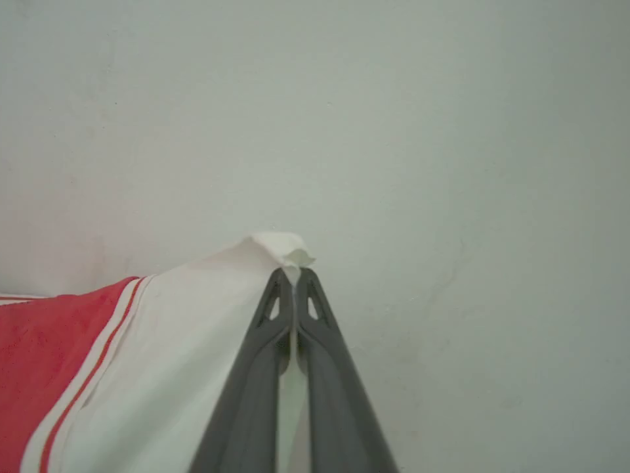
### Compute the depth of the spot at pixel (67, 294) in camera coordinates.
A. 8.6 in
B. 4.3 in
A

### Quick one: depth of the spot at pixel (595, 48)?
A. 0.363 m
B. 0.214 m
B

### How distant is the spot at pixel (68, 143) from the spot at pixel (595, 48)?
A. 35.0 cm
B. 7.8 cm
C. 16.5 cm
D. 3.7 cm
A

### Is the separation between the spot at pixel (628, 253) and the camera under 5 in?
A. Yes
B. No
B

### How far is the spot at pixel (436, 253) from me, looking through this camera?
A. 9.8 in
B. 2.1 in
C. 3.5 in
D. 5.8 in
A

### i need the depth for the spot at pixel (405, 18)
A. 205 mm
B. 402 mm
A

